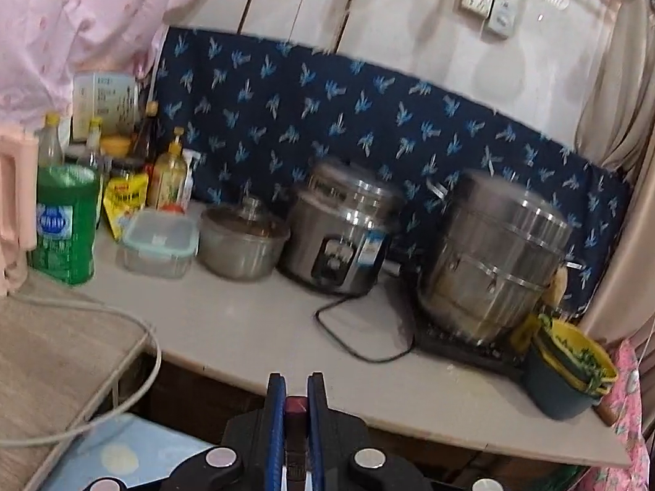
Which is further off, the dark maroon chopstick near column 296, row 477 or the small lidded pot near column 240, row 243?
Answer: Probably the small lidded pot.
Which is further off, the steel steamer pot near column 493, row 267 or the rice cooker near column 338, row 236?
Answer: Probably the rice cooker.
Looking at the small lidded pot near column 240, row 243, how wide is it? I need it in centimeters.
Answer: The small lidded pot near column 240, row 243: about 17.5 centimeters.
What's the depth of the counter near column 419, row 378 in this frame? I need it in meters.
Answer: About 0.650 meters.
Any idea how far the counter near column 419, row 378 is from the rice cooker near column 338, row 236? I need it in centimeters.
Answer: Just about 31.4 centimeters.
